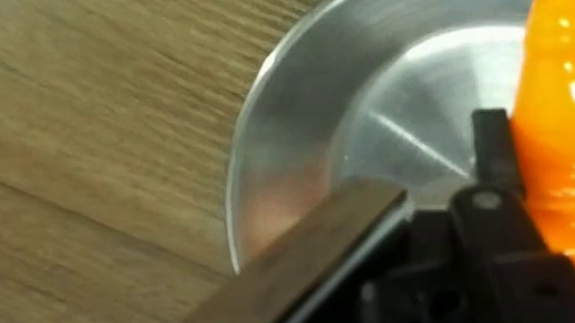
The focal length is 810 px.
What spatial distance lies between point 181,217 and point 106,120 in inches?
1.41

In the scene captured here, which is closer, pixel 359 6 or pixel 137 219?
pixel 359 6

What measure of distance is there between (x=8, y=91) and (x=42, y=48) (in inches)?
0.71

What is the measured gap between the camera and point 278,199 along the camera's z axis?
0.223 metres

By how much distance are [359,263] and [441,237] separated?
0.014 m

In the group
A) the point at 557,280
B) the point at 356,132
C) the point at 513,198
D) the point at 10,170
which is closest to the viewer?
the point at 557,280

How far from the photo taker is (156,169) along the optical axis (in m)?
0.251

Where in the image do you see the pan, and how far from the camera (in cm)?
(390, 111), 21.8 cm

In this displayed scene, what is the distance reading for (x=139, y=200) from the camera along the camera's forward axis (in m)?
0.255

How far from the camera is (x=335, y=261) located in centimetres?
11.4

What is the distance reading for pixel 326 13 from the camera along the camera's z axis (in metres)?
0.197

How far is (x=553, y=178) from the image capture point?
0.438 feet

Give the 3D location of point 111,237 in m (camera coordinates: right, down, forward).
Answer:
(-0.051, 0.022, 0.261)

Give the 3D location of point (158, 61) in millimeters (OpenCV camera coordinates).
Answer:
(-36, -29, 241)

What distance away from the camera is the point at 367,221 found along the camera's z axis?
12.2 cm

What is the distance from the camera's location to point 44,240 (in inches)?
10.61

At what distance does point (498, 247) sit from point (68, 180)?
0.176 meters

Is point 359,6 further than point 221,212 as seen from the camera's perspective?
No
